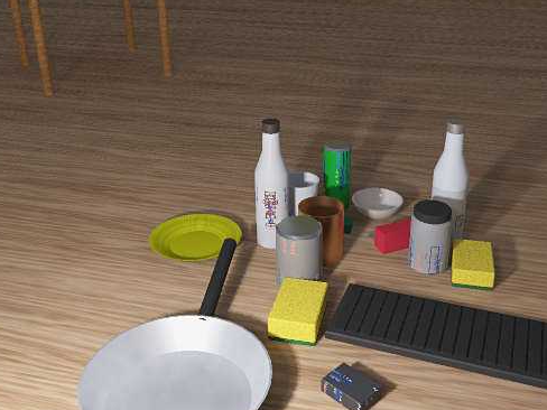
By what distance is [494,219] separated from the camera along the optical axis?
49.78 inches

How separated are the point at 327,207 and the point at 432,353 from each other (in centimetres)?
34.1

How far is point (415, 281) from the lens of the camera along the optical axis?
1086 millimetres

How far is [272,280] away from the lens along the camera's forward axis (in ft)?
3.60

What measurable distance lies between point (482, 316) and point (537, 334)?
79mm

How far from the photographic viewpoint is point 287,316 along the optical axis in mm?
951

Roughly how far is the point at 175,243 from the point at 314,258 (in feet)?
0.97

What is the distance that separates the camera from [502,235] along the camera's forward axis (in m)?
1.21

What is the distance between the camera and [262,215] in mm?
1162

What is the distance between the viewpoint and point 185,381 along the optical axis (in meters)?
0.89

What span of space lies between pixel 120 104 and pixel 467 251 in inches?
45.84

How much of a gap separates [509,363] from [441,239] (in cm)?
24.2

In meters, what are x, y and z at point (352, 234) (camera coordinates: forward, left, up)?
(1.223, -0.147, -0.055)

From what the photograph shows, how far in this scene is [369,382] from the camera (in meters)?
0.85

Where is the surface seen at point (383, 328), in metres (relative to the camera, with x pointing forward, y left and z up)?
(0.955, -0.159, -0.178)

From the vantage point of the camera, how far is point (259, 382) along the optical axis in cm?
85.9

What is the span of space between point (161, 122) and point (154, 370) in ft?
3.18

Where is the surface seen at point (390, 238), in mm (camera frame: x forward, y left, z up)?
(1150, -205, -58)
